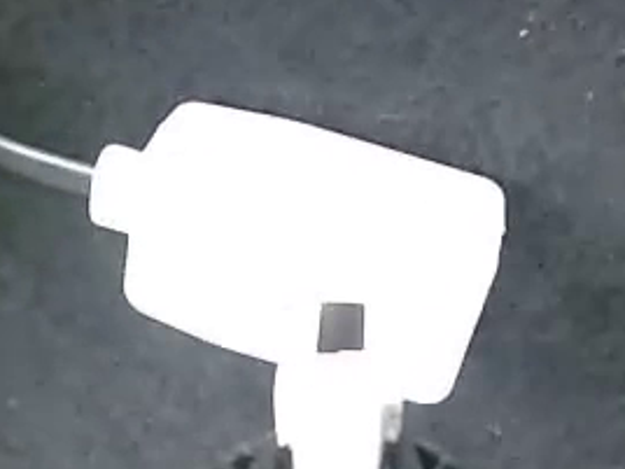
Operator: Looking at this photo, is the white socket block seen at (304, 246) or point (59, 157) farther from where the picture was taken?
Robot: point (59, 157)
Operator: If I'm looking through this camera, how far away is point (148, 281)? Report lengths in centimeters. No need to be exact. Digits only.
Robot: 15
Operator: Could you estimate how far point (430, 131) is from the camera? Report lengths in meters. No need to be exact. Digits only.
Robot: 0.15
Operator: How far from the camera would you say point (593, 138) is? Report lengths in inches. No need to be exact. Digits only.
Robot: 6
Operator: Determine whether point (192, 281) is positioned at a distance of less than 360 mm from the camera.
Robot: Yes.
